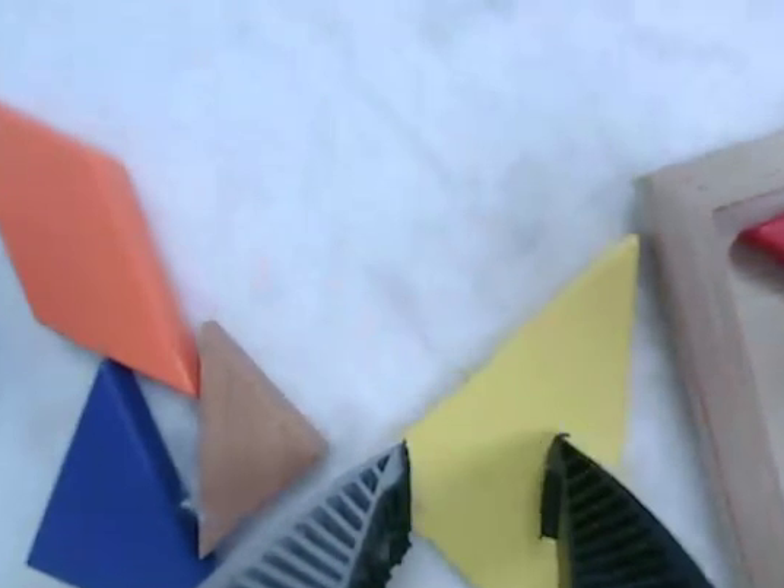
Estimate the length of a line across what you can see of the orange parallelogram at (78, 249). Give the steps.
True size ≈ 2.5 cm
Opposite edges: (17, 275), (148, 221)
Apparent size = √((148 − 17)² + (275 − 221)²) = 142 px
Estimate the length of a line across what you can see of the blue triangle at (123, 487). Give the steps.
True size ≈ 2.6 cm
Opposite edges: (62, 464), (194, 515)
Apparent size = √((194 − 62)² + (515 − 464)²) = 142 px
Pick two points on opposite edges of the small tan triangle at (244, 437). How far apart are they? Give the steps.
True size ≈ 2.4 cm
Opposite edges: (199, 437), (323, 437)
Apparent size = 323 − 199 = 124 px
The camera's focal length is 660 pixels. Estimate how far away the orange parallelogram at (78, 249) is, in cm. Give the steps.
Distance = focal length × true size / apparent size = 660 × 2.5 / 142 = 11.6 cm
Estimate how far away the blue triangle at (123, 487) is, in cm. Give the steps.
Distance = focal length × true size / apparent size = 660 × 2.6 / 142 = 12.1 cm
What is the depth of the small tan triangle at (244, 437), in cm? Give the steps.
Distance = focal length × true size / apparent size = 660 × 2.4 / 124 = 12.8 cm
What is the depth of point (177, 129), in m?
0.125
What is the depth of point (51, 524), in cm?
12.9
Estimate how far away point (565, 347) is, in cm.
12.9
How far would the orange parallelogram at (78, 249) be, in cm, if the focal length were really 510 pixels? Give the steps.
Distance = focal length × true size / apparent size = 510 × 2.5 / 142 = 9.0 cm
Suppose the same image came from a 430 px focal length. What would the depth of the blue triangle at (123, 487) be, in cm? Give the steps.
Distance = focal length × true size / apparent size = 430 × 2.6 / 142 = 7.9 cm
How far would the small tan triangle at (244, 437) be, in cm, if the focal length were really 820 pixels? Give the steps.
Distance = focal length × true size / apparent size = 820 × 2.4 / 124 = 15.9 cm
